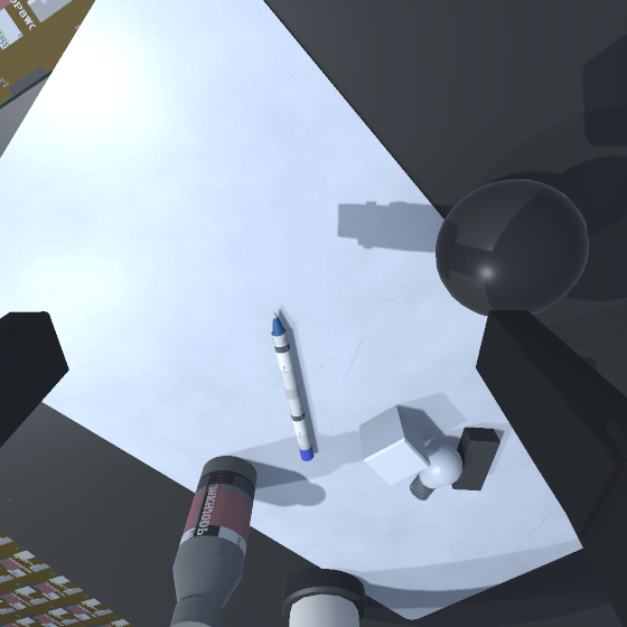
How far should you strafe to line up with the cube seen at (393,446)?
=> The sideways correction needed to align the end effector with the cube seen at (393,446) is 68 millimeters to the right.
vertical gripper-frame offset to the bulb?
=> The vertical component of the bulb's offset from the gripper axis, in the wrist image, is 192 millimeters down.
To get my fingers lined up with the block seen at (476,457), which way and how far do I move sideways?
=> Centering the tool tip on the block seen at (476,457) calls for a sideways translation of 140 millimeters to the right.
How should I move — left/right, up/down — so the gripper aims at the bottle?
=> The horizontal and vertical correction to target the bottle is 56 millimeters to the left and 210 millimeters down.
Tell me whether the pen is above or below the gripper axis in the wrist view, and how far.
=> From the hand camera's perspective, the pen is offset from the gripper centerline by 128 millimeters down.
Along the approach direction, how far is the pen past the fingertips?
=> Along where the gripper points, the separation between its tips and the pen is 139 millimeters.
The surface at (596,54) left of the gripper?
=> no
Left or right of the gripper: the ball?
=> To grasp the ball, the jaws have to slide right.
